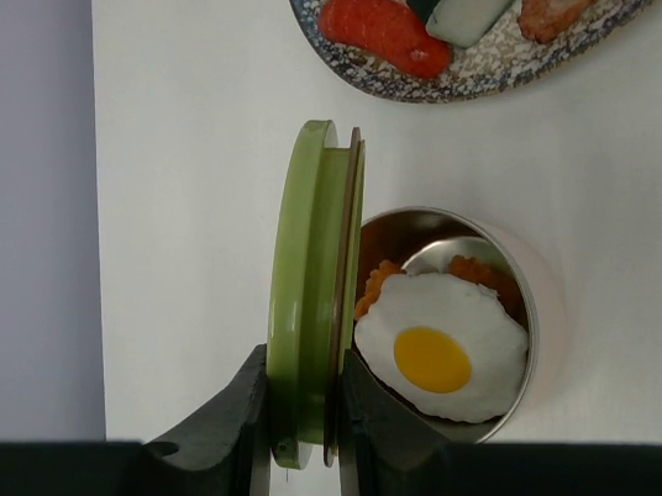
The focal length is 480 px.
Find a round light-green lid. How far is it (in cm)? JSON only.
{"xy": [308, 247], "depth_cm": 11.2}
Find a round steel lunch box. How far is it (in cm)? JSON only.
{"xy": [542, 333], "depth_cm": 19.3}
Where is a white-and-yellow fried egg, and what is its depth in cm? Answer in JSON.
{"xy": [444, 346], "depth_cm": 22.5}
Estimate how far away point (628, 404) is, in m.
0.219
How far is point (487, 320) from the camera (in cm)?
20.7
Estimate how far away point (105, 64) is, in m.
0.519
